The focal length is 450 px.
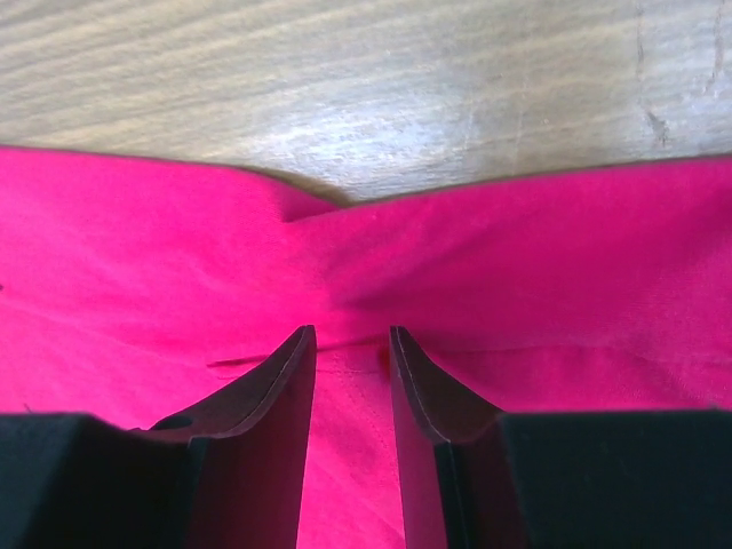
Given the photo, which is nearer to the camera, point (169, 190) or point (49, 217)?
point (169, 190)

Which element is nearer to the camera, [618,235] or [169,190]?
[618,235]

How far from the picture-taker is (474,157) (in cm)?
14.0

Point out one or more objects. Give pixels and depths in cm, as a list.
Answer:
- cloth (138,253): 20.1 cm

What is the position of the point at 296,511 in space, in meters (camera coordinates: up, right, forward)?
(-0.058, -0.018, 0.110)

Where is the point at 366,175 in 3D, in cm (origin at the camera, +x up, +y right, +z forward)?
(3.5, -0.1, 15.5)

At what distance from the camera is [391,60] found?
139 millimetres

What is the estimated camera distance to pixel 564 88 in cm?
12.4

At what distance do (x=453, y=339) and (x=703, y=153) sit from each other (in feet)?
0.292

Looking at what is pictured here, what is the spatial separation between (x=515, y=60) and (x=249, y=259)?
0.366 ft

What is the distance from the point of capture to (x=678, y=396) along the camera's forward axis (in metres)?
0.138

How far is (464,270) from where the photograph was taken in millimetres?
143

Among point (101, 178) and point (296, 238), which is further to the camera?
point (101, 178)

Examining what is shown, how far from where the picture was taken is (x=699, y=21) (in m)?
0.109

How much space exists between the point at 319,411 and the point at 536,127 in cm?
13.3

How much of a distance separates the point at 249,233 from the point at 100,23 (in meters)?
0.106

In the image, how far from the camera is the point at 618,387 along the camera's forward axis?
0.143 metres

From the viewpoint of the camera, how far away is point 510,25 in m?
0.124
